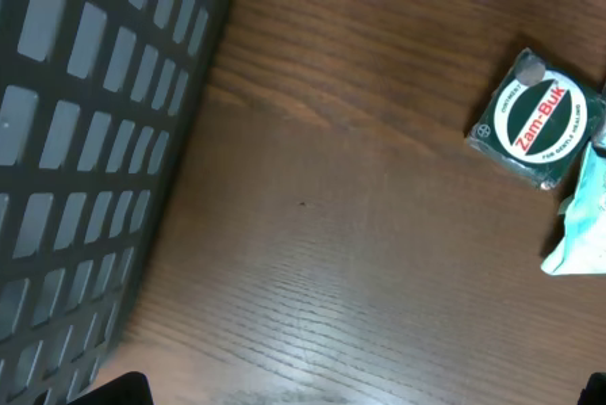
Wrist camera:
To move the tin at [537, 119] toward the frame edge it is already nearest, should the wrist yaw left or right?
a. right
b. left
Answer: b.
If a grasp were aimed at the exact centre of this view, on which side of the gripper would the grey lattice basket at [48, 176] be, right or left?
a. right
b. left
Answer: b.
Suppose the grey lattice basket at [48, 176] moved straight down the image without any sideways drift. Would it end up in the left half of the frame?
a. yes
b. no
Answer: a.
